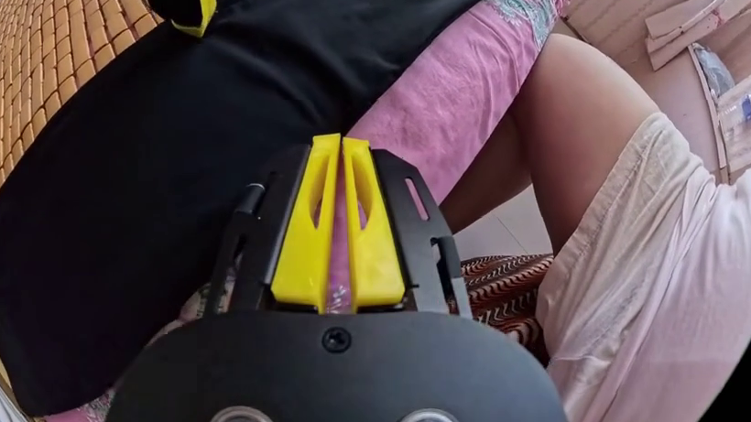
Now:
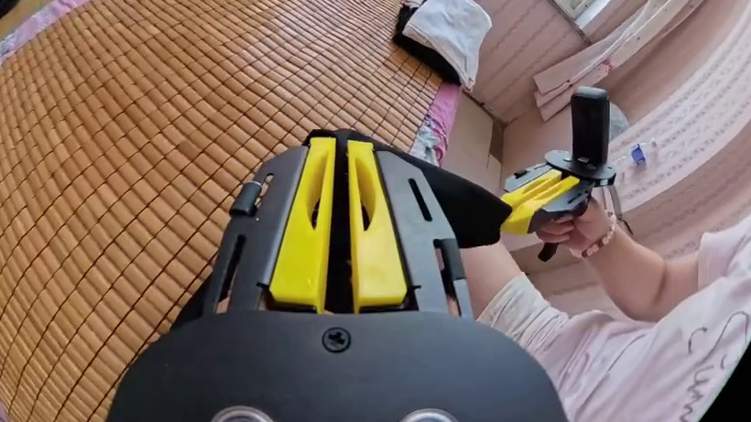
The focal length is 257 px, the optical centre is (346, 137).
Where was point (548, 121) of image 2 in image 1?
[658, 70]
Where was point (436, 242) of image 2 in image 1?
on the gripper
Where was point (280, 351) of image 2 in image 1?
on the gripper
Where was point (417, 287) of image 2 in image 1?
on the gripper
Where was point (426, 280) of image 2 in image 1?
on the gripper
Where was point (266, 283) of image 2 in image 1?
on the gripper
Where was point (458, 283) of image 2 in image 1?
on the gripper
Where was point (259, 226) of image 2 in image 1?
on the gripper
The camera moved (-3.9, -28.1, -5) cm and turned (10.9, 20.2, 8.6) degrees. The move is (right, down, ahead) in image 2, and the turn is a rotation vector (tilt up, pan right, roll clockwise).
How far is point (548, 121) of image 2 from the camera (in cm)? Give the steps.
Same point in image 1: (658, 70)
Lens distortion: too large to triangulate
Estimated depth: about 133.8 cm
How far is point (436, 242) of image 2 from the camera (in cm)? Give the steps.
Same point in image 1: it moves with the camera, so can't triangulate
Estimated depth: about 7.5 cm
